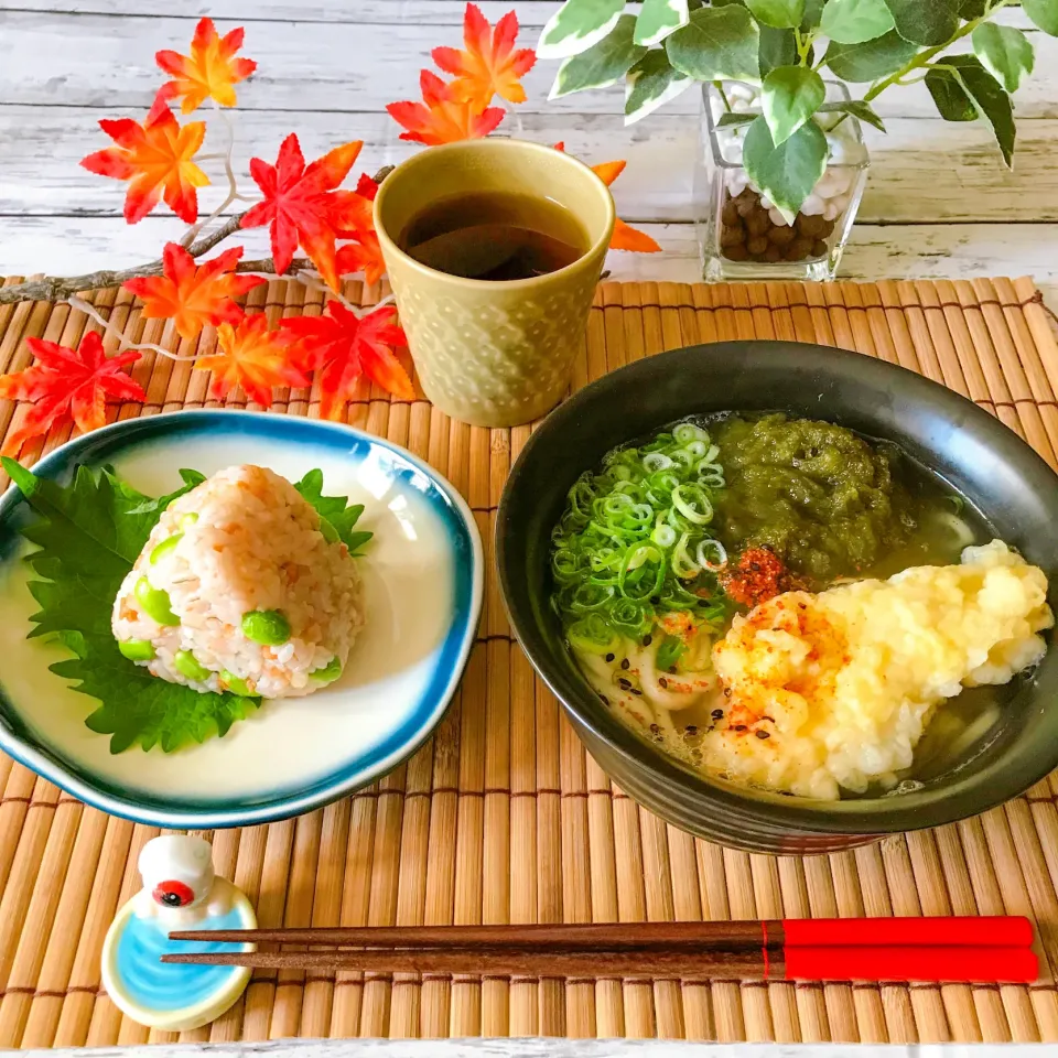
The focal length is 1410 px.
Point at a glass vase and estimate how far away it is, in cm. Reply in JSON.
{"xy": [755, 216], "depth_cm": 50.9}
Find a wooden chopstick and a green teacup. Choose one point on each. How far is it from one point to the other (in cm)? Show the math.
Wooden chopstick: pixel (658, 965), depth ~ 36.4 cm
Green teacup: pixel (494, 317), depth ~ 42.2 cm
Difference across the image ~ 18.1 cm
Depth difference = 42.2 - 36.4 = 5.8 cm
Distance = sqrt(difference across the image**2 + depth difference**2) = sqrt(18.1**2 + 5.8**2) = 19.0 cm
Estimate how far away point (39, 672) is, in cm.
39.8
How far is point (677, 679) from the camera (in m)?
0.399
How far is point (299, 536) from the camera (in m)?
0.398
